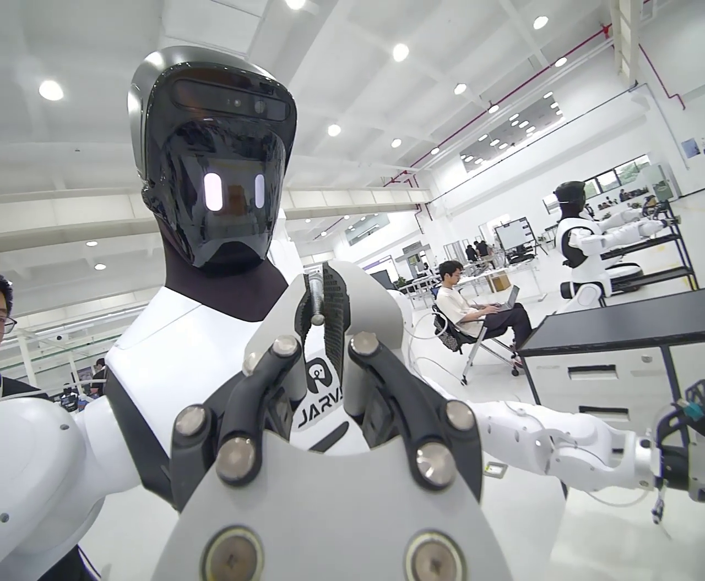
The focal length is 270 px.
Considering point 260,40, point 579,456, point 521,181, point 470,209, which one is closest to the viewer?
point 579,456

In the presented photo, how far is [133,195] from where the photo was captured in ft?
13.95

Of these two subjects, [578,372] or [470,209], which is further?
[470,209]

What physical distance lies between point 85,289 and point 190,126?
709.4 cm

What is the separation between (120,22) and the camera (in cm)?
240.5

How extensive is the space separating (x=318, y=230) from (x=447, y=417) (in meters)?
7.25

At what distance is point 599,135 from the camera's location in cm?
491.7

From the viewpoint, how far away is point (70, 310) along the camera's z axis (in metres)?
5.24

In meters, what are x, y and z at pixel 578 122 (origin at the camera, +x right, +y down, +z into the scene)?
(5.121, -3.372, 5.166)

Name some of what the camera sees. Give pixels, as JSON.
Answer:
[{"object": "bolt", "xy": [315, 299]}]

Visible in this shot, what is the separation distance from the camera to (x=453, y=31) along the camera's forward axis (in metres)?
3.92

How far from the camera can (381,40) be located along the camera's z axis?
367.9 centimetres

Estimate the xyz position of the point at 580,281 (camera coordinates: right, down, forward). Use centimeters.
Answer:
(211.8, -0.1, 218.5)

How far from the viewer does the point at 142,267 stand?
578.1cm

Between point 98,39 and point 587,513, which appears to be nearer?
point 587,513

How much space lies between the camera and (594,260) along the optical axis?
2.06m

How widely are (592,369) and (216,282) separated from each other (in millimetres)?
1023

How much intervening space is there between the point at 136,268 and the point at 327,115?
199.91 inches
